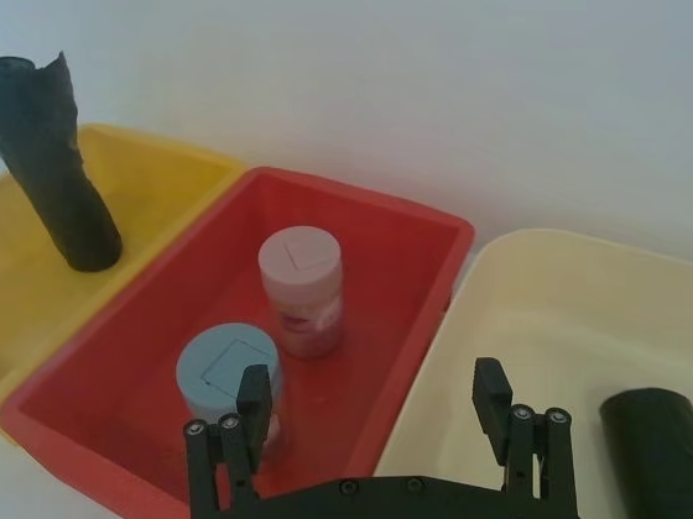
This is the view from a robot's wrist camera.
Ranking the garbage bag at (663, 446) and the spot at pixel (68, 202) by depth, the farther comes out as the spot at pixel (68, 202).
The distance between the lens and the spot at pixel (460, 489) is 0.11 m.
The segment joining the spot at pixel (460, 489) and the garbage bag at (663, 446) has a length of 0.22 m.
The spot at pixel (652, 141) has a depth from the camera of 0.31 m.
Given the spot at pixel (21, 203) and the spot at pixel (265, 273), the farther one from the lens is the spot at pixel (21, 203).
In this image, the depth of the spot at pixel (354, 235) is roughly 0.39 m.
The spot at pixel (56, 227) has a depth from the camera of 0.39 m.
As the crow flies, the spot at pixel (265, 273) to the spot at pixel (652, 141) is 0.26 m.
